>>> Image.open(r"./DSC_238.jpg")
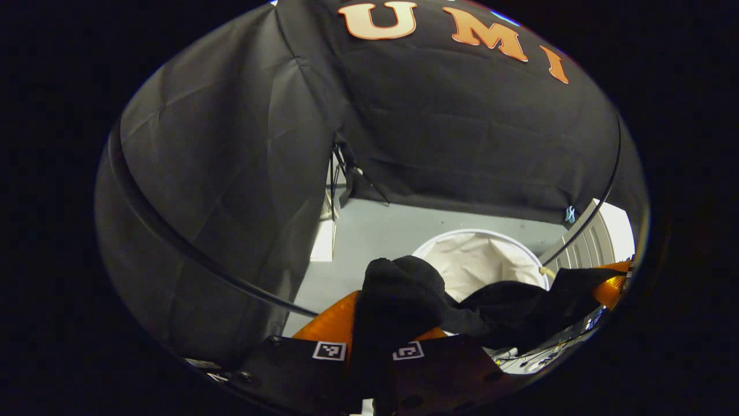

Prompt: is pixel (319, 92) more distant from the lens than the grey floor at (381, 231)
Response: No

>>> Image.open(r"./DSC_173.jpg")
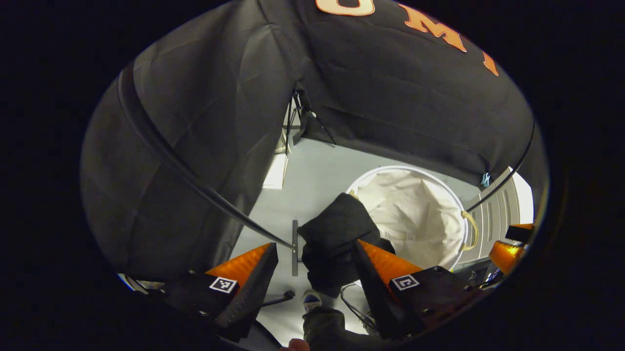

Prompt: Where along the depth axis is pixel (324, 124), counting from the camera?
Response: 102.3 centimetres

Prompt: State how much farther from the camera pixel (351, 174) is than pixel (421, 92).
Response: 42.9 centimetres

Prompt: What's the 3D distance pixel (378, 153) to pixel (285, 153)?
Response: 65.0 centimetres

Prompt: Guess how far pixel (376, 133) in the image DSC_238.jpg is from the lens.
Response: 85.9 centimetres

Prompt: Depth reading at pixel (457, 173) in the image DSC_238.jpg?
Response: 89.5 centimetres

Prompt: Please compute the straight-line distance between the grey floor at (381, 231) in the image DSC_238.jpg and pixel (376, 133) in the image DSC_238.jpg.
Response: 60.9 centimetres

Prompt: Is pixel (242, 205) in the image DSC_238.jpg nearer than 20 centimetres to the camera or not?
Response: No

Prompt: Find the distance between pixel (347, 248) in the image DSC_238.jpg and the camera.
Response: 98.1 centimetres

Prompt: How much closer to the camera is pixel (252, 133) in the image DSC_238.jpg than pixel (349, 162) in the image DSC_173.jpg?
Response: 53.1 centimetres

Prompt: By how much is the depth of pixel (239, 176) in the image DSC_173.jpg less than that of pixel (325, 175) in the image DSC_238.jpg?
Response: 21.2 centimetres

